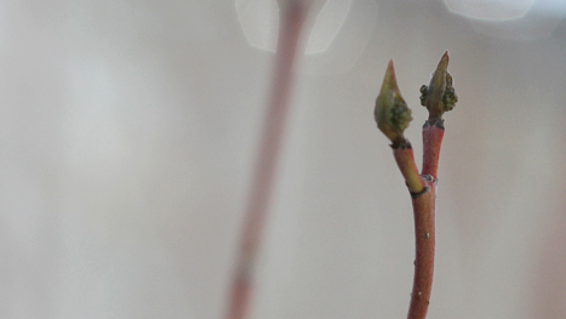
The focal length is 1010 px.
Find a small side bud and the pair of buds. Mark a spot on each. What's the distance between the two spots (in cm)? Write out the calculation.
Small side bud: at (392, 110), depth ≈ 11.6 cm
Pair of buds: at (400, 110), depth ≈ 11.7 cm
Offset in the image plane ≈ 0.1 cm
Depth offset = 11.7 − 11.6 = 0.1 cm
Total distance = √(offset in the image plane² + depth offset²) = √(0.1² + 0.1²) = 0.1 cm
